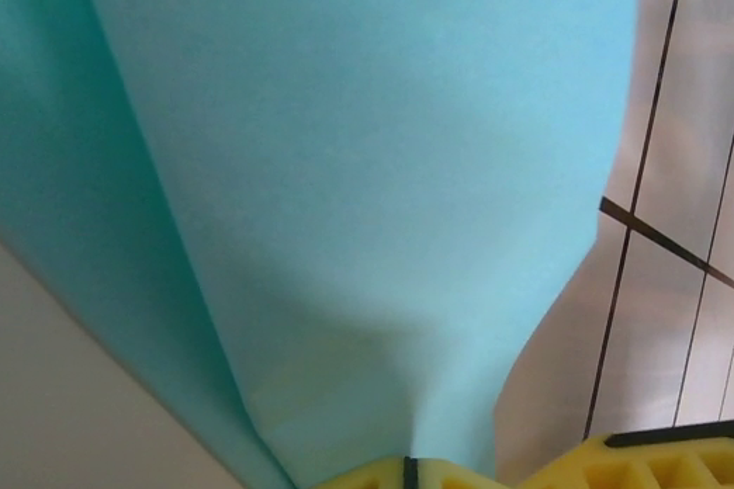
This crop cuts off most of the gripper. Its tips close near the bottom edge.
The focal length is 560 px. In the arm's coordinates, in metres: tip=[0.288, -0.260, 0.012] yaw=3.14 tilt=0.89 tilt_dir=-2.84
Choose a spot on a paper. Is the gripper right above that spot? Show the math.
Paper: at (378, 155)
Going straight down, the gripper lands at: (391, 477)
Offset right in the image: about -0.008 m
Offset up in the image: about 0.055 m
Image right, in the arm's axes = (cos(yaw), sin(yaw)) = (cos(3.14), sin(3.14)) = (-1.000, 0.002)
Image up, in the arm's axes = (-sin(yaw), cos(yaw)) = (-0.002, -1.000)
Move = offset right * image right + offset up * image up = -0.008 * (-1.000, 0.002) + 0.055 * (-0.002, -1.000) = (0.008, -0.055) m
New position = tip + move = (0.288, -0.260) + (0.008, -0.055) = (0.296, -0.315) m
Distance to move = sqrt(0.008^2 + (-0.055)^2) = 0.056 m
Lined up (within 0.02 m)? 0.056 >= 0.02, so no
